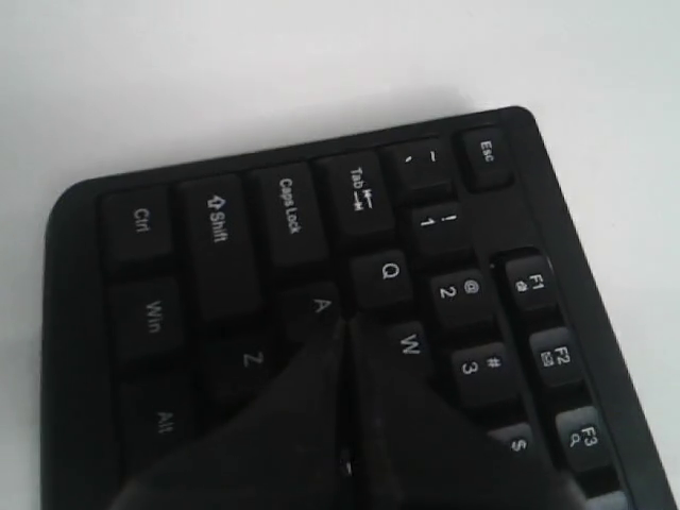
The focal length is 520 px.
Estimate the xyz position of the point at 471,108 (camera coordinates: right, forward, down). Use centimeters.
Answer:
(4.4, 17.7, -4.2)

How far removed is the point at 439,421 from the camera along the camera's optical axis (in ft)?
0.236

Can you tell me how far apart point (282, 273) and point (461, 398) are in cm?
5.3

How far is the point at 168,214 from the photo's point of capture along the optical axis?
136mm

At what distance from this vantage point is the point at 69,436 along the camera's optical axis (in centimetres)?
12.1

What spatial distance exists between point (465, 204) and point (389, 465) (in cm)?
9.7

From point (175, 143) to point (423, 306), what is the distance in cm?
8.9

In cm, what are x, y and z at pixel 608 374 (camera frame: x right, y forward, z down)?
(6.8, 13.3, 3.5)

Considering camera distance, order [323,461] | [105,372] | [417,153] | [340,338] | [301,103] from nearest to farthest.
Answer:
[323,461] → [340,338] → [105,372] → [417,153] → [301,103]

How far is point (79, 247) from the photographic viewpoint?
0.134 metres

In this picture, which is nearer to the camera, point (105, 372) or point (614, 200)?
point (105, 372)

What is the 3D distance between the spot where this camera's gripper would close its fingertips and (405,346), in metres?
0.018

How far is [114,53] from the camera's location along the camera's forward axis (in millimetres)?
167

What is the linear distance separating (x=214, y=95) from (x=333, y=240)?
0.218ft

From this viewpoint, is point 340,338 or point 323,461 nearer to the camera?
point 323,461

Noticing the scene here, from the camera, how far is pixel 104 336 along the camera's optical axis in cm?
12.8

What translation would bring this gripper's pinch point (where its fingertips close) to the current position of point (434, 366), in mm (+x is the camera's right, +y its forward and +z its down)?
(22, 10, -1)

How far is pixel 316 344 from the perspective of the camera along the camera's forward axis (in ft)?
0.322

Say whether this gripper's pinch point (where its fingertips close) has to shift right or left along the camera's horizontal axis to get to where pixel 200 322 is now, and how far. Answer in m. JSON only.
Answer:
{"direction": "left", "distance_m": 0.035}

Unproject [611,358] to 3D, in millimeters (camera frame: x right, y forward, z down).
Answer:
(69, 134, 32)

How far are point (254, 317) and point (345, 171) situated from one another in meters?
0.046

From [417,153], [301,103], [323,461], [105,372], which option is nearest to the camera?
[323,461]

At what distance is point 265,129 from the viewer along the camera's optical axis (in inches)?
6.51

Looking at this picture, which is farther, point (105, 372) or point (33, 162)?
point (33, 162)

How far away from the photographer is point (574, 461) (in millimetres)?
124

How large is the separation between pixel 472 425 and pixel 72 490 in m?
0.096

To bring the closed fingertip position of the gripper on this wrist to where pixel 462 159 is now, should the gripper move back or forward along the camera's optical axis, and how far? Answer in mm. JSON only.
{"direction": "forward", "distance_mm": 28}
